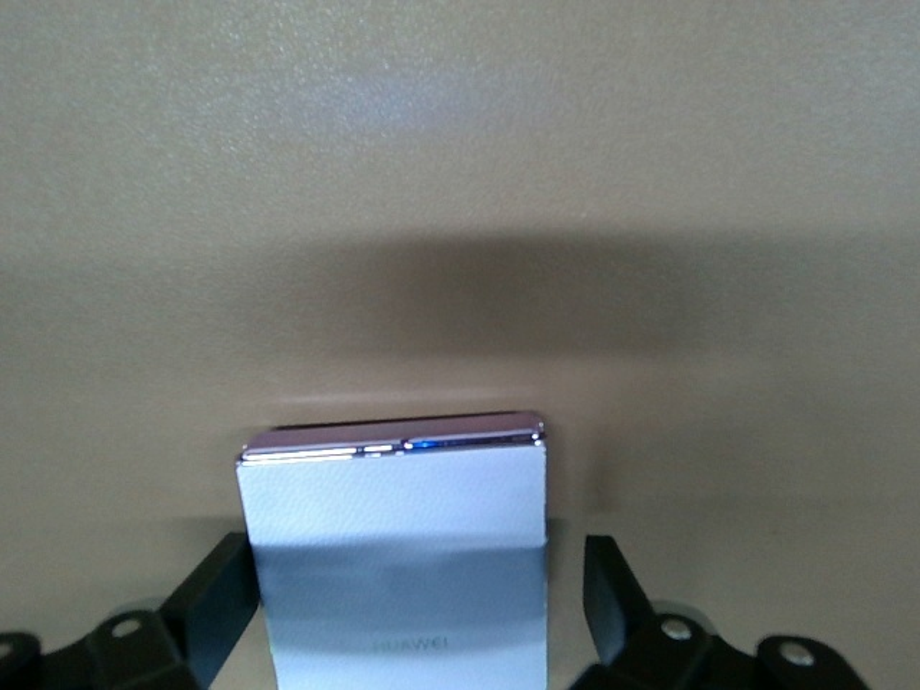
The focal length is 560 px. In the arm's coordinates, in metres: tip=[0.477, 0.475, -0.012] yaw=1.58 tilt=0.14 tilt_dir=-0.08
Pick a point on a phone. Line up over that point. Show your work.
Phone: at (391, 546)
Where the gripper would land: (427, 549)
Gap right in the image ≈ -0.007 m
Gap up in the image ≈ 0.017 m
Image right, in the arm's axes = (cos(yaw), sin(yaw)) = (cos(1.58), sin(1.58)) = (-0.009, 1.000)
Image up, in the arm's axes = (-sin(yaw), cos(yaw)) = (-1.000, -0.009)
Move = gap right × image right + gap up × image up = -0.007 × (-0.009, 1.000) + 0.017 × (-1.000, -0.009) = (-0.017, -0.007) m
New position = tip + move = (0.477, 0.475) + (-0.017, -0.007) = (0.460, 0.468) m
Distance to move = √((-0.017)² + (-0.007)²) = 0.018 m
Lined up before the move (within 0.02 m)? 0.018 < 0.02, so yes
